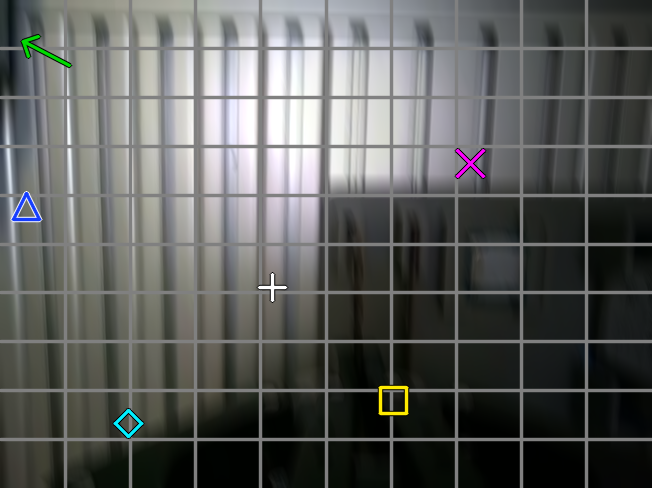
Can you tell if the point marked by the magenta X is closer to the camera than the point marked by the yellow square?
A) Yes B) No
B
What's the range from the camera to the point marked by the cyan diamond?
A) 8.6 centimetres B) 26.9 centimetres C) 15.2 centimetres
B
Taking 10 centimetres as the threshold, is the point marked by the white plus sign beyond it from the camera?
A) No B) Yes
B
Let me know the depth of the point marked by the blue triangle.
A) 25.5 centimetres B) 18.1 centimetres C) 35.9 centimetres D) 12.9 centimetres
A
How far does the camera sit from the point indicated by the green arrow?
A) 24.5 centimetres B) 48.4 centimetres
A
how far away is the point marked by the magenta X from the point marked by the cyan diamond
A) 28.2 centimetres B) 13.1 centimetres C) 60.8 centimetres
A
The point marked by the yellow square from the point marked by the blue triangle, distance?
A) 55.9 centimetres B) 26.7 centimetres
B
